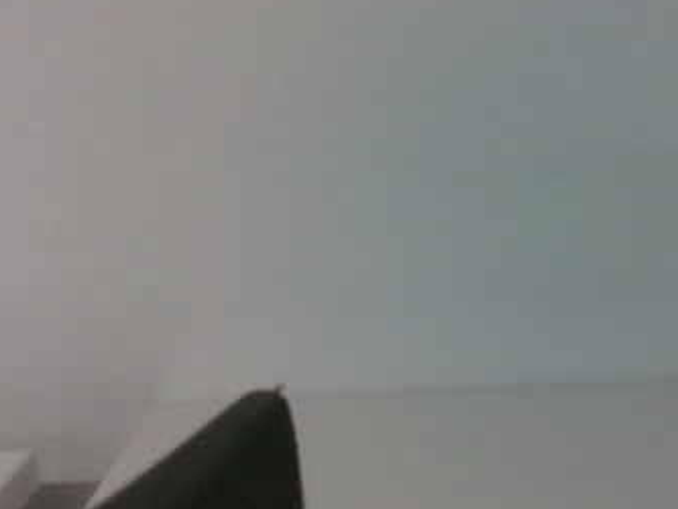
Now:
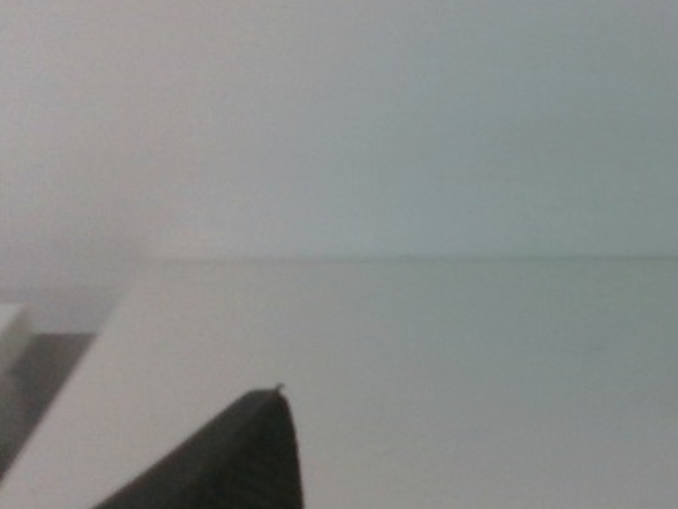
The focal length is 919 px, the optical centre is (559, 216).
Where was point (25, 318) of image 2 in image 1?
[34, 464]
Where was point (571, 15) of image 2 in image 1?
[560, 151]
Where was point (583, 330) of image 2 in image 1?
[583, 456]
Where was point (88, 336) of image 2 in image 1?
[94, 483]
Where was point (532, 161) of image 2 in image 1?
[529, 291]
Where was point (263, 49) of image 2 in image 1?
[271, 194]
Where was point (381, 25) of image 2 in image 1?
[382, 167]
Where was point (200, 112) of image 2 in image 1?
[210, 256]
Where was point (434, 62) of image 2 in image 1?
[432, 199]
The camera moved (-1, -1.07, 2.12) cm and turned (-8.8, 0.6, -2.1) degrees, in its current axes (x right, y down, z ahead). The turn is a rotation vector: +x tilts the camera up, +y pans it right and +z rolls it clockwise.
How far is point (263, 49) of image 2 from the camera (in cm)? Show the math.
Match in image 1: (271, 194)
Lens distortion: small
With the camera's turn undone = (271, 194) rotated by (8.8, -0.6, 2.1) degrees = (259, 40)
Disparity in y = 40 - 49 = -9 px, too small to triangulate
Depth by eye ≈ 58.0 cm
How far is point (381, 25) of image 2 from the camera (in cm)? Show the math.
Match in image 1: (382, 167)
Lens distortion: small
With the camera's turn undone = (382, 167) rotated by (8.8, -0.6, 2.1) degrees = (373, 16)
Disparity in y = 16 - 25 = -9 px, too small to triangulate
Depth by eye ≈ 57.7 cm
